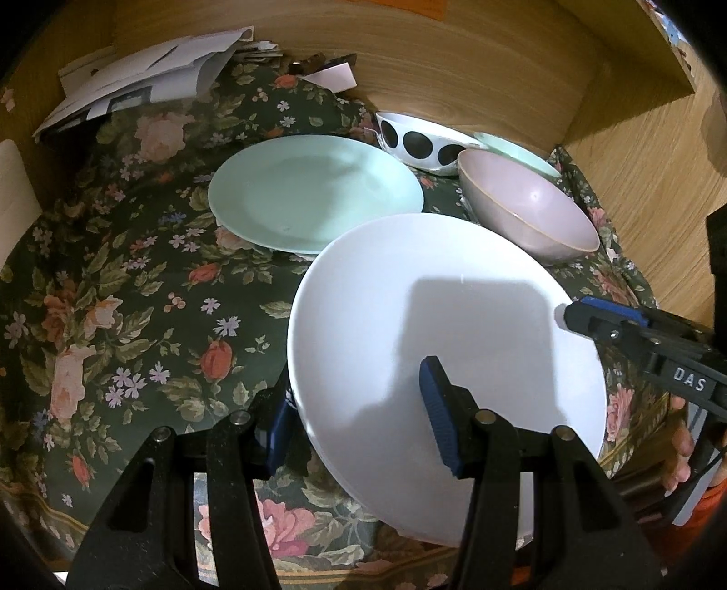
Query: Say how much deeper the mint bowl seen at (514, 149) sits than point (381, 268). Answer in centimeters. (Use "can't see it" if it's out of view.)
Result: 21.7cm
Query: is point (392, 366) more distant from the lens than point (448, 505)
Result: yes
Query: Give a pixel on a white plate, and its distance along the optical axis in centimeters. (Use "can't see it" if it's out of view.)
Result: (435, 344), 14.2cm
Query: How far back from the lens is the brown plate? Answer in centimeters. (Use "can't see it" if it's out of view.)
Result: can't see it
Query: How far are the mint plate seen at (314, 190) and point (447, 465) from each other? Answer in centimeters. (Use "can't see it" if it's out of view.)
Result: 22.9cm
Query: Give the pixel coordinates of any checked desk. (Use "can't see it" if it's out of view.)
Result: can't see it
